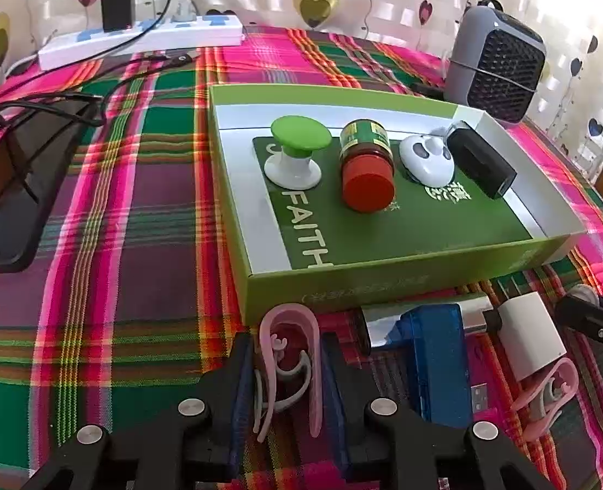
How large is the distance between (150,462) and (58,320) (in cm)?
9.9

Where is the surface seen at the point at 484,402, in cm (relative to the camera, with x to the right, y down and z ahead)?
(7.8, 6.5, 11.5)

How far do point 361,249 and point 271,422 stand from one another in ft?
0.309

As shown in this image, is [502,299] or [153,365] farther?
[502,299]

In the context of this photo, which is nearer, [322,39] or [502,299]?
[502,299]

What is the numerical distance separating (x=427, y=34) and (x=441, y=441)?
61.8cm

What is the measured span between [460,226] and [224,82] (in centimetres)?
22.2

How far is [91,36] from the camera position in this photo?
287 mm

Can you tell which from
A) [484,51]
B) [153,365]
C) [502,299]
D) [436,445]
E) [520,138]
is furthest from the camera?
[520,138]

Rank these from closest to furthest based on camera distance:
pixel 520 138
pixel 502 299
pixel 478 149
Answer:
pixel 502 299, pixel 478 149, pixel 520 138

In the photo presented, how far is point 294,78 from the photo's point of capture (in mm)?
295

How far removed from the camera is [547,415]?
0.112 meters

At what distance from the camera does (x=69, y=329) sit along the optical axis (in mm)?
114

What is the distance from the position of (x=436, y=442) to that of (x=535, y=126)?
1.745 feet

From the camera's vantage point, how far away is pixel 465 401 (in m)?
0.109

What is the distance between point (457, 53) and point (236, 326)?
33.1 cm

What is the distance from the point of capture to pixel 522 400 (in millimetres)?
120

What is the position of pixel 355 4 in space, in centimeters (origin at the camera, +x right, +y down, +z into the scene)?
(8.9, -37.3, 42.2)

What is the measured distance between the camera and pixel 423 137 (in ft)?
0.709

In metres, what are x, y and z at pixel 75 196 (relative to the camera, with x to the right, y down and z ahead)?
(-0.129, -0.029, 0.160)

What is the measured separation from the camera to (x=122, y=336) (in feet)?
0.386

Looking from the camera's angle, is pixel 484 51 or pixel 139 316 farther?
pixel 484 51

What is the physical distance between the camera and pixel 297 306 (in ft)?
0.398
